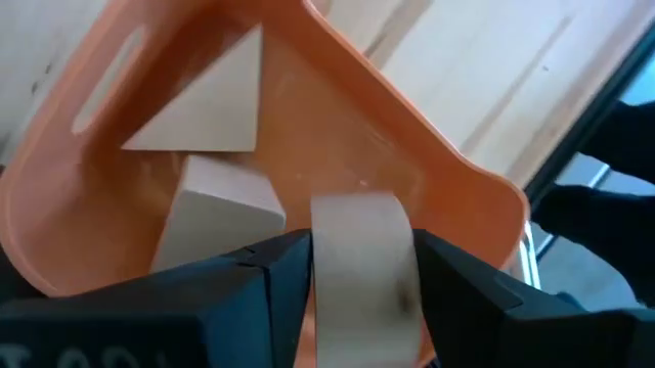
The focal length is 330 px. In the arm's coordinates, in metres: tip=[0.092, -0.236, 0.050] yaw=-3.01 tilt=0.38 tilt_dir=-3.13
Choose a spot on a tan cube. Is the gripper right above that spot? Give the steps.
Tan cube: pixel (221, 214)
Where the gripper would land: (361, 245)
Error right in the picture ≈ -0.043 m
Error up in the picture ≈ 0.014 m
Picture right, in the arm's axes = (cos(yaw), sin(yaw)) = (cos(-3.01), sin(-3.01)) = (-0.991, -0.131)
Picture up, in the arm's axes = (-sin(yaw), cos(yaw)) = (0.131, -0.991)
Move = error right × picture right + error up × picture up = -0.043 × (-0.991, -0.131) + 0.014 × (0.131, -0.991) = (0.044, -0.008) m
Target = tip + move = (0.092, -0.236) + (0.044, -0.008) = (0.136, -0.244) m
Distance to move = √(0.044² + (-0.008)²) = 0.045 m
Lined up (within 0.02 m)? 0.045 ≥ 0.02, so no
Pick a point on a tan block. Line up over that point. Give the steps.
Tan block: pixel (360, 268)
Where the gripper would land: (361, 245)
Error right in the picture ≈ -0.008 m
Error up in the picture ≈ 0.004 m
Picture right, in the arm's axes = (cos(yaw), sin(yaw)) = (cos(-3.01), sin(-3.01)) = (-0.991, -0.131)
Picture up, in the arm's axes = (-sin(yaw), cos(yaw)) = (0.131, -0.991)
Move = error right × picture right + error up × picture up = -0.008 × (-0.991, -0.131) + 0.004 × (0.131, -0.991) = (0.008, -0.003) m
Target = tip + move = (0.092, -0.236) + (0.008, -0.003) = (0.100, -0.239) m
Distance to move = √(0.008² + (-0.003)²) = 0.009 m
Lined up before moving (within 0.02 m)? 0.009 < 0.02, so yes
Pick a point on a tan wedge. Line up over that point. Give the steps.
Tan wedge: pixel (205, 102)
Where the gripper would land: (361, 245)
Error right in the picture ≈ -0.042 m
Error up in the picture ≈ 0.041 m
Picture right, in the arm's axes = (cos(yaw), sin(yaw)) = (cos(-3.01), sin(-3.01)) = (-0.991, -0.131)
Picture up, in the arm's axes = (-sin(yaw), cos(yaw)) = (0.131, -0.991)
Move = error right × picture right + error up × picture up = -0.042 × (-0.991, -0.131) + 0.041 × (0.131, -0.991) = (0.047, -0.035) m
Target = tip + move = (0.092, -0.236) + (0.047, -0.035) = (0.139, -0.271) m
Distance to move = √(0.047² + (-0.035)²) = 0.059 m
Lined up before moving (within 0.02 m)? 0.059 ≥ 0.02, so no
